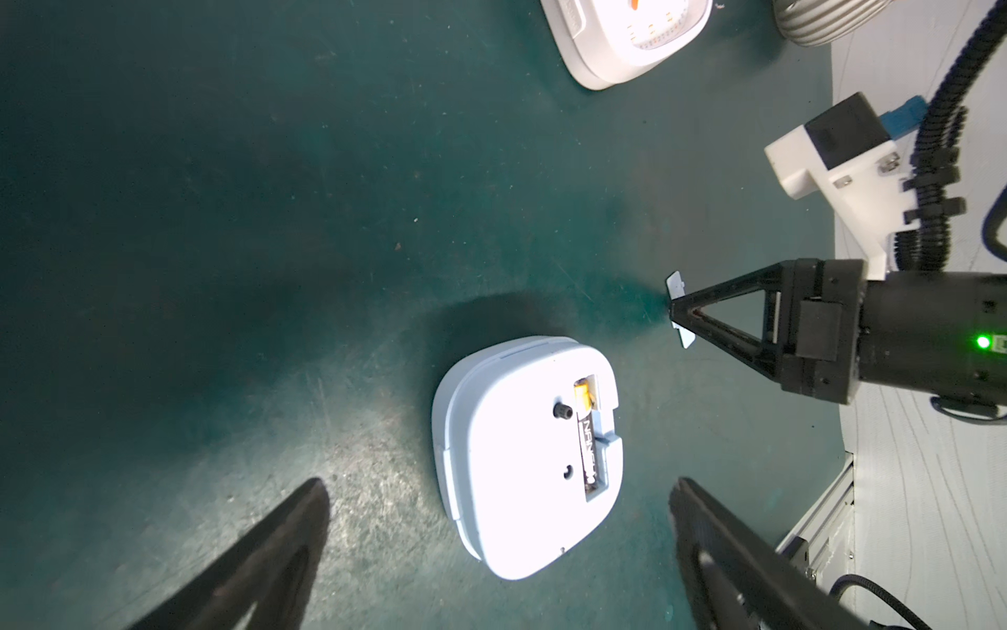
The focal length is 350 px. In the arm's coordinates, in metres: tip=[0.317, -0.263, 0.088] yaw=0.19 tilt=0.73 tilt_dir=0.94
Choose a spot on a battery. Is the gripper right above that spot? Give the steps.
Battery: at (588, 436)
Going straight down, the gripper lands at: (407, 425)
Gap right in the picture ≈ 0.077 m
Gap up in the picture ≈ -0.009 m
Picture right, in the arm's axes = (cos(yaw), sin(yaw)) = (cos(0.19), sin(0.19)) = (0.982, 0.189)
Picture up, in the arm's axes = (-sin(yaw), cos(yaw)) = (-0.189, 0.982)
Move = gap right × picture right + gap up × picture up = 0.077 × (0.982, 0.189) + (-0.009) × (-0.189, 0.982) = (0.077, 0.006) m
Goal = tip + move = (0.317, -0.263) + (0.077, 0.006) = (0.394, -0.257) m
Distance to move = √(0.077² + 0.006²) = 0.077 m
Lined up (within 0.02 m)? 0.077 ≥ 0.02, so no
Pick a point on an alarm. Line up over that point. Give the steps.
Alarm: at (507, 490)
Going straight down, the gripper lands at: (407, 425)
Gap right in the picture ≈ 0.029 m
Gap up in the picture ≈ -0.020 m
Picture right, in the arm's axes = (cos(yaw), sin(yaw)) = (cos(0.19), sin(0.19)) = (0.982, 0.189)
Picture up, in the arm's axes = (-sin(yaw), cos(yaw)) = (-0.189, 0.982)
Move = gap right × picture right + gap up × picture up = 0.029 × (0.982, 0.189) + (-0.020) × (-0.189, 0.982) = (0.032, -0.014) m
Goal = tip + move = (0.317, -0.263) + (0.032, -0.014) = (0.349, -0.277) m
Distance to move = √(0.032² + (-0.014)²) = 0.035 m
Lined up already (within 0.02 m)? 0.035 ≥ 0.02, so no
